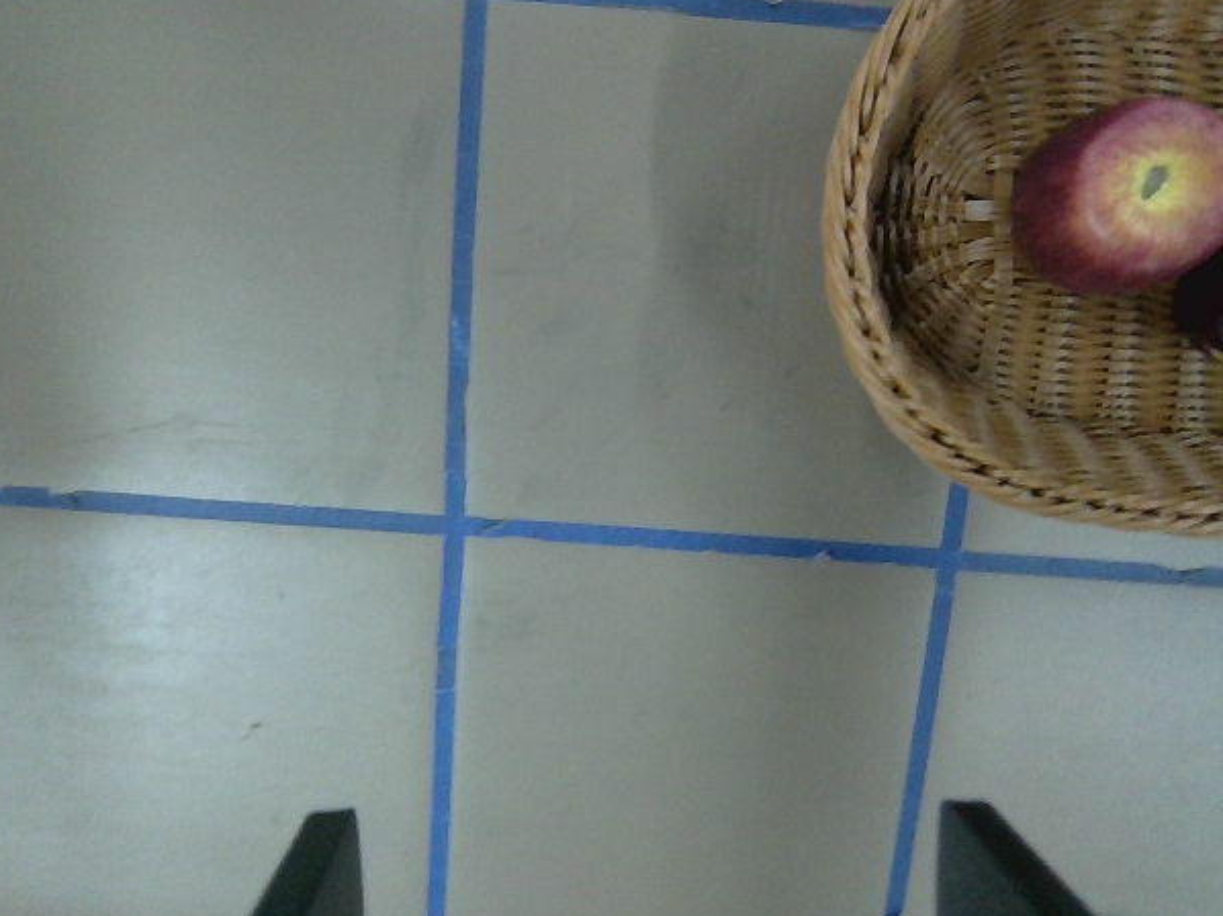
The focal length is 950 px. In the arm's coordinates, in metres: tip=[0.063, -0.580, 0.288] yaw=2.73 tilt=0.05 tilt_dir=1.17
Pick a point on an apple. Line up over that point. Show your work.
Apple: pixel (1115, 197)
Going straight down, the gripper lands at: (600, 522)
Gap right in the image ≈ 0.191 m
Gap up in the image ≈ 0.134 m
Image right, in the arm's axes = (cos(yaw), sin(yaw)) = (cos(2.73), sin(2.73)) = (-0.916, 0.400)
Image up, in the arm's axes = (-sin(yaw), cos(yaw)) = (-0.400, -0.916)
Move = gap right × image right + gap up × image up = 0.191 × (-0.916, 0.400) + 0.134 × (-0.400, -0.916) = (-0.229, -0.046) m
Target = tip + move = (0.063, -0.580) + (-0.229, -0.046) = (-0.166, -0.626) m
Length of the move = √((-0.229)² + (-0.046)²) = 0.234 m
Lined up before moving (within 0.02 m)? 0.234 ≥ 0.02, so no
